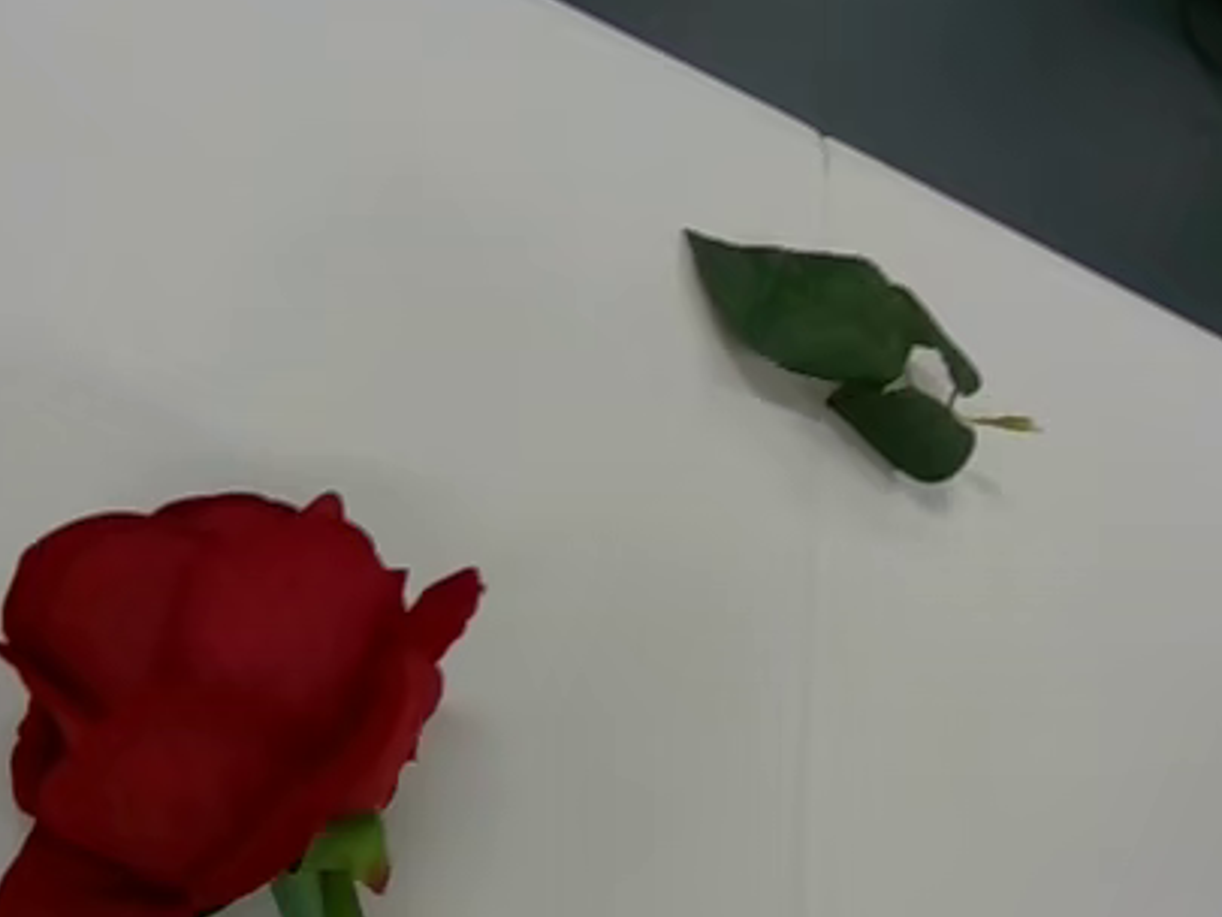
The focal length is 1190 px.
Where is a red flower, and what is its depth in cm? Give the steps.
Location: (209, 722)
Edges: (224, 907), (244, 497)
Apparent size = √((244 − 224)² + (907 − 497)²) = 410 px
Actual size ≈ 6.7 cm
Distance from the camera = focal length × actual size / apparent size = 1190 × 6.7 / 410 = 19.4 cm
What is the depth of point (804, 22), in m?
1.639
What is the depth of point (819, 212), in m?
0.384
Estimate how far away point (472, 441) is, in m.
0.293
